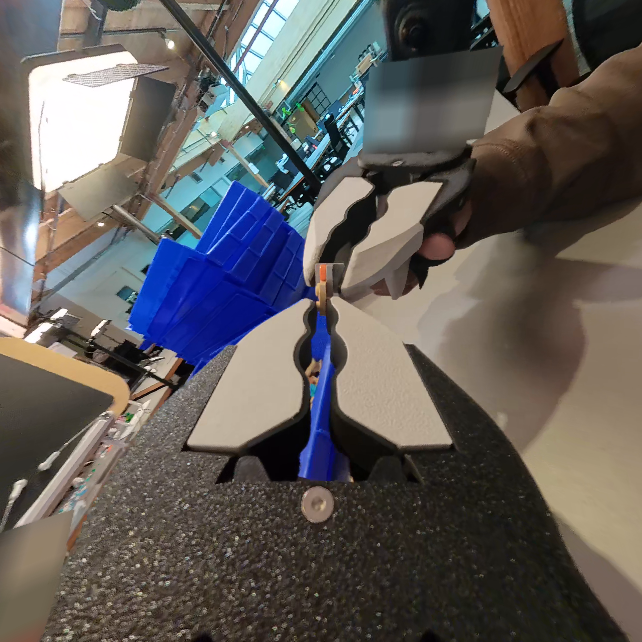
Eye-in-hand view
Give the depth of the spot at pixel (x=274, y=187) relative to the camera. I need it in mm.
4855
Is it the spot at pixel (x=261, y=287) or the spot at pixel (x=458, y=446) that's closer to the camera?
spot at pixel (x=458, y=446)
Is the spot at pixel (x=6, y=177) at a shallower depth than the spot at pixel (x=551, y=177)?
no
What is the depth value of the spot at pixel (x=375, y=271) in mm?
138
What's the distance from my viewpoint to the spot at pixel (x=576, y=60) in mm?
1073
